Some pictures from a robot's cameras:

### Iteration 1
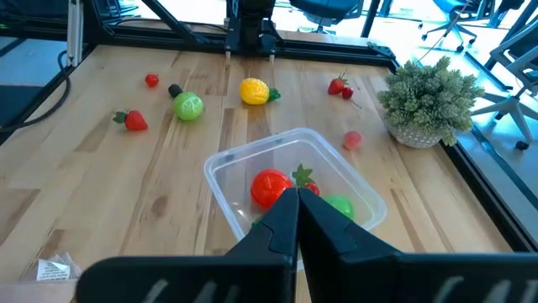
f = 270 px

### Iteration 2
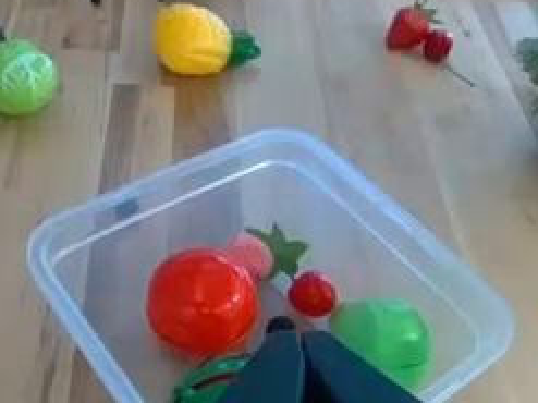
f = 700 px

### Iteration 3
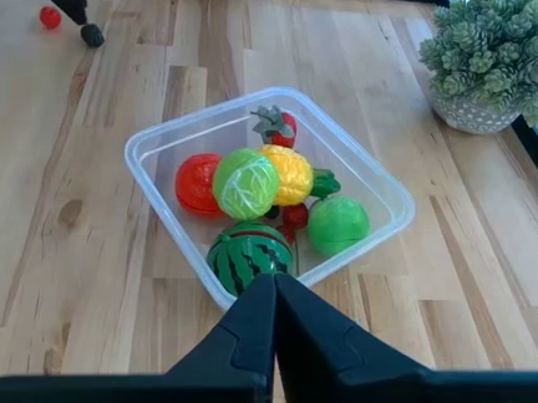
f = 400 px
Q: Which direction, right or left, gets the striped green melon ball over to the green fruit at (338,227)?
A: Right
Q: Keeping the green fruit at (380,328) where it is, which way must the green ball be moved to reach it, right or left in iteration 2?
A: Right
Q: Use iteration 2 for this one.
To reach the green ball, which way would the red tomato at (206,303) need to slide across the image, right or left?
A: Left
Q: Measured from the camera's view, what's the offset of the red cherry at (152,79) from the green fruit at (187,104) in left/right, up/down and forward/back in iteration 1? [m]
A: Left 0.098 m / up 0.067 m / forward 0.083 m
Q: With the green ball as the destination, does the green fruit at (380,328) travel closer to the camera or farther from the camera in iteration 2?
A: Farther
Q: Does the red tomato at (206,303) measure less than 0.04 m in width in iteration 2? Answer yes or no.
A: No
